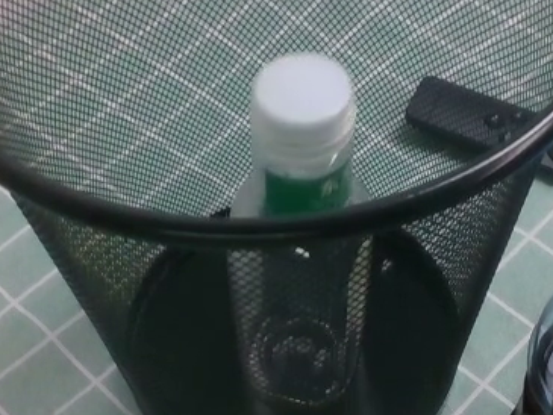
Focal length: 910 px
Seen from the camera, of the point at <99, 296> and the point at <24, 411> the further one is the point at <24, 411>.
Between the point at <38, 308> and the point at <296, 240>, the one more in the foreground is the point at <296, 240>.
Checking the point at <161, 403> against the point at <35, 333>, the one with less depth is the point at <161, 403>.
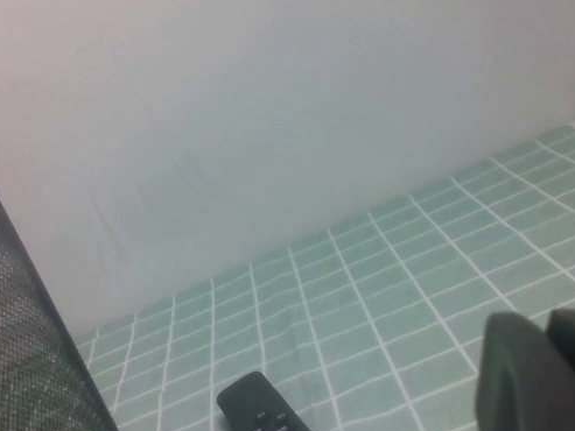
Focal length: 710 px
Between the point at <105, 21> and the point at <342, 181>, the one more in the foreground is the point at <105, 21>.
